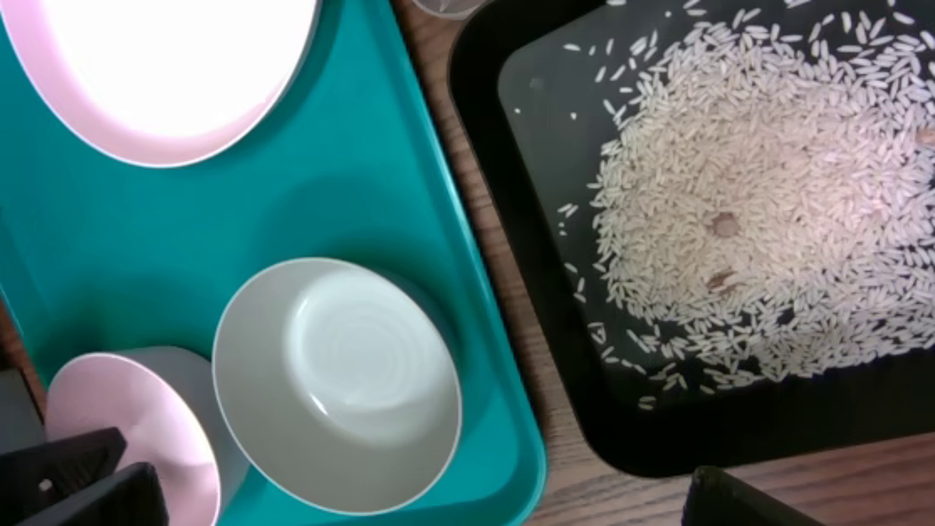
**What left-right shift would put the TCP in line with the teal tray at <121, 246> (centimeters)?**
It comes to 18 centimetres left.

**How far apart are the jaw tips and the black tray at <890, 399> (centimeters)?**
The gap is 20 centimetres.

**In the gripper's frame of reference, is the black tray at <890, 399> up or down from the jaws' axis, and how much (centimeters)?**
Move the gripper 4 centimetres down.

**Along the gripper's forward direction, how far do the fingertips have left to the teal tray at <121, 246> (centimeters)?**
The teal tray at <121, 246>: 23 centimetres.

